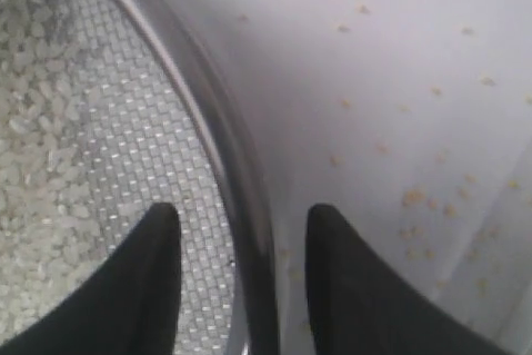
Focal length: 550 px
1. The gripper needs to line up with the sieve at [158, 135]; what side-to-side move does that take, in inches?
I'd say 0.8 inches left.
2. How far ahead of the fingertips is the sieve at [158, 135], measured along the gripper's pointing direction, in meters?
Roughly 0.026 meters.
